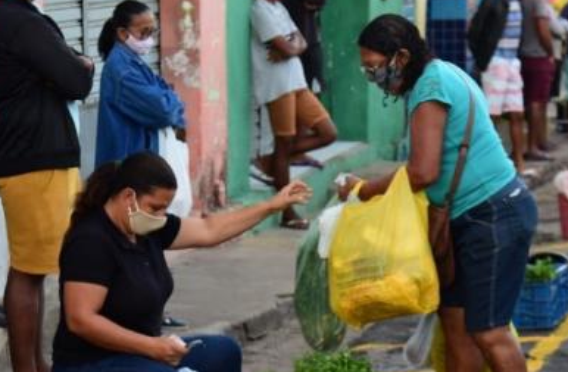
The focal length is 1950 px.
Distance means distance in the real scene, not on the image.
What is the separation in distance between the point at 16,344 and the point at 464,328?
1.82 meters

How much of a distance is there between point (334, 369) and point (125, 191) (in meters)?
1.27

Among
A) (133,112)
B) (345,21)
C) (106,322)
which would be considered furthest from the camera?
(345,21)

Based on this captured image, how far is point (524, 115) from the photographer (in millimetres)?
18677

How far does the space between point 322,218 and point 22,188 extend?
1.23 metres

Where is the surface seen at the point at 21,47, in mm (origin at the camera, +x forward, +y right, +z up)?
(7747, -1048, 552)

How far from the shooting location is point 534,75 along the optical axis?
59.8ft

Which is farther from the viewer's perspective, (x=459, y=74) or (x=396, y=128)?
(x=396, y=128)

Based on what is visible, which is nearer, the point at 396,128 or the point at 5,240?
the point at 5,240

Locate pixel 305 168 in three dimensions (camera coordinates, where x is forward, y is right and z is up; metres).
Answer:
(14.62, 0.16, 0.13)

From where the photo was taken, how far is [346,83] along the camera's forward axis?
54.3ft

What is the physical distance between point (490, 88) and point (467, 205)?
9.60 metres

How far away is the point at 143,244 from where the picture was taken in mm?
6903

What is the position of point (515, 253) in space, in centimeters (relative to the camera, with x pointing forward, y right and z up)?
(749, 89, -26)

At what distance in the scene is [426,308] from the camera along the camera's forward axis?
289 inches

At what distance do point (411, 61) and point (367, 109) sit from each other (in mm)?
8994

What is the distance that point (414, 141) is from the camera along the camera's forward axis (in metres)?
7.44

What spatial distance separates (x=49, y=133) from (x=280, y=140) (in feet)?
18.3

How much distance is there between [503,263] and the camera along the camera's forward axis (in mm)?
7466

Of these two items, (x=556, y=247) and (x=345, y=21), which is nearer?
(x=556, y=247)

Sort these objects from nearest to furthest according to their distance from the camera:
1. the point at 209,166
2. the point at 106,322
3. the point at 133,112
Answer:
the point at 106,322, the point at 133,112, the point at 209,166

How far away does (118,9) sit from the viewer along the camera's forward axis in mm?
9420

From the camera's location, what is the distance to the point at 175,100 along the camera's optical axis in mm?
9603
